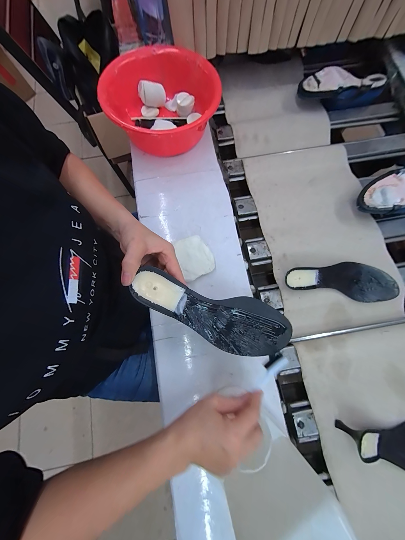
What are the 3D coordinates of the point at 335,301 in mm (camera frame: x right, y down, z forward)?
(323, 77, 450)

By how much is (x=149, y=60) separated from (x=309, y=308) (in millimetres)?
760

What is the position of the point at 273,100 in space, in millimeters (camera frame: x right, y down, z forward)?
(239, -573, 623)

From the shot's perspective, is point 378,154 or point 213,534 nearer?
point 213,534

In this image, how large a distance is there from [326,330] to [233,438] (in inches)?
14.00

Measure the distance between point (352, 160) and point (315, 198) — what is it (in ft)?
0.640

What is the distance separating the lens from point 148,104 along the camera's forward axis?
1.770 ft

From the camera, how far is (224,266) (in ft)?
1.446

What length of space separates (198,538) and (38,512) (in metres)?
0.282

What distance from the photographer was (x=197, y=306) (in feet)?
0.961

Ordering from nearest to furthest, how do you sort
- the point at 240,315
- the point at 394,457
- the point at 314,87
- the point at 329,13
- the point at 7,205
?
the point at 7,205 < the point at 240,315 < the point at 394,457 < the point at 329,13 < the point at 314,87

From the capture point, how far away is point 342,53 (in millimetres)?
597

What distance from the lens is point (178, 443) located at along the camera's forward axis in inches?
8.98

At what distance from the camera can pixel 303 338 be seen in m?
0.443

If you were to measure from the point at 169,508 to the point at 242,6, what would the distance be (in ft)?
6.629

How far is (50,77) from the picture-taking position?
0.720 metres

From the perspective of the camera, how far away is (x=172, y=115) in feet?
1.810

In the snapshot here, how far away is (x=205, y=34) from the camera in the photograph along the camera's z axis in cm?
46.8

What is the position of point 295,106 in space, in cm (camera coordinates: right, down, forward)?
(30.8, -54.1, 61.0)

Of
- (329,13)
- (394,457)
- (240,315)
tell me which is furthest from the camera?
(329,13)

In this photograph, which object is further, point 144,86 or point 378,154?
point 378,154

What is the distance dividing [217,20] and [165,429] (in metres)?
0.851

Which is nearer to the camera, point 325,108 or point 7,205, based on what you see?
point 7,205
